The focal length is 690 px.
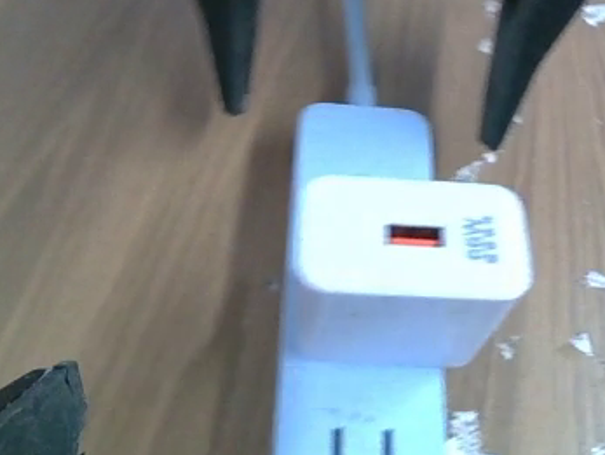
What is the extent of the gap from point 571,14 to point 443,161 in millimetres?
78

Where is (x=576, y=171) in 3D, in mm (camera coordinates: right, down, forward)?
(104, -21, 252)

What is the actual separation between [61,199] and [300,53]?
0.350 feet

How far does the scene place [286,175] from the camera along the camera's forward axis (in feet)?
0.806

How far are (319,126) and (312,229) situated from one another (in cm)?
8.2

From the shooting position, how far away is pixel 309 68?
27.0cm

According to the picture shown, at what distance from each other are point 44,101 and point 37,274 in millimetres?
69

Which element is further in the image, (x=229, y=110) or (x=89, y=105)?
(x=89, y=105)

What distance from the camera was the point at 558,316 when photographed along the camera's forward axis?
22.4 centimetres

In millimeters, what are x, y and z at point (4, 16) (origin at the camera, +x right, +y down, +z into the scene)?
(-118, -84, 274)

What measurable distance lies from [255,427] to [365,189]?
0.291ft

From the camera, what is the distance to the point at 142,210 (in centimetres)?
23.7

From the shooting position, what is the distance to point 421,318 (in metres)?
0.154

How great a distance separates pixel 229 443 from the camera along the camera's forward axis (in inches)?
7.99

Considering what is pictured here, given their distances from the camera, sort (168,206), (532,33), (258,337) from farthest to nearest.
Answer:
1. (168,206)
2. (258,337)
3. (532,33)

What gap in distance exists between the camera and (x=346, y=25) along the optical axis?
0.923ft

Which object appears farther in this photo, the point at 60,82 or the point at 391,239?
the point at 60,82

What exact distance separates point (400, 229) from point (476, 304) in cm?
2.3

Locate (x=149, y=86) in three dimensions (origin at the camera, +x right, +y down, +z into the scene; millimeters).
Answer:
(-58, -54, 262)

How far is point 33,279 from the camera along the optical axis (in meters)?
0.223

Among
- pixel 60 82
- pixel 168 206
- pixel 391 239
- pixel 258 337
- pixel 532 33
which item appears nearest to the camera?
pixel 391 239

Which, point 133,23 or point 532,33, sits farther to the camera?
point 133,23

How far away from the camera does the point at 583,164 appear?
254 mm
